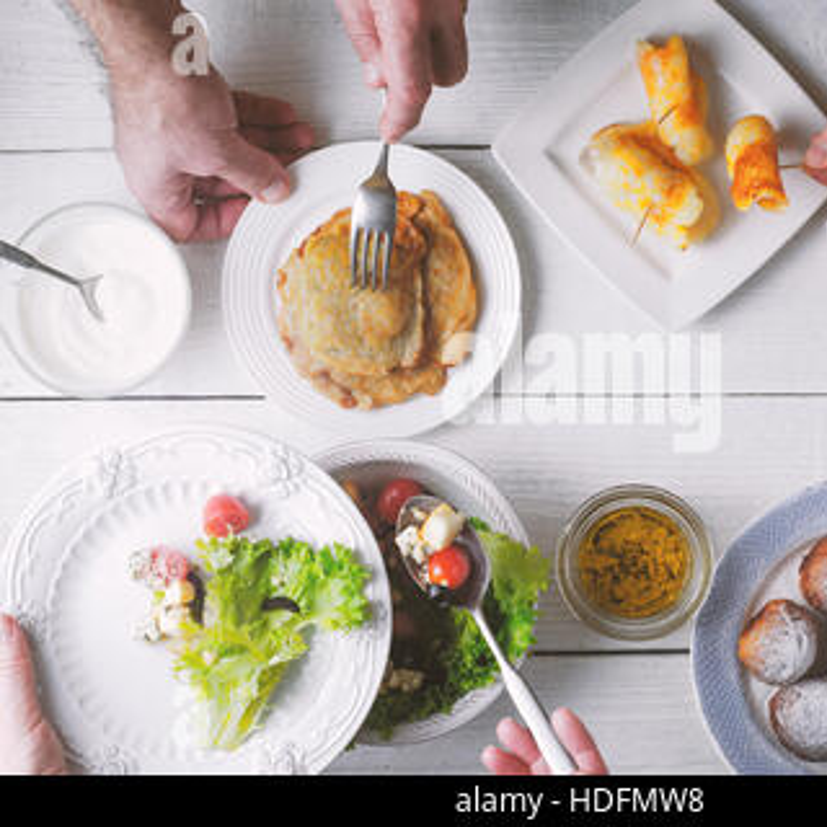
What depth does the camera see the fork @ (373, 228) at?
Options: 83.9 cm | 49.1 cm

83.9 cm

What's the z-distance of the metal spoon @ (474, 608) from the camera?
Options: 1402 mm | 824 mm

824 mm

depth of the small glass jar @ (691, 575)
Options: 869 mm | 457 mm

869 mm

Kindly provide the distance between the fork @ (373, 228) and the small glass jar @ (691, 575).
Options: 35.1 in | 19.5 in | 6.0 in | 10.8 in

10.8 in

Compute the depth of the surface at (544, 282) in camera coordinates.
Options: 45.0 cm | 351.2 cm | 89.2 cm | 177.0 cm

89.2 cm

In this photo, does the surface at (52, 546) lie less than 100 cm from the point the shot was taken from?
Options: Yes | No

Yes

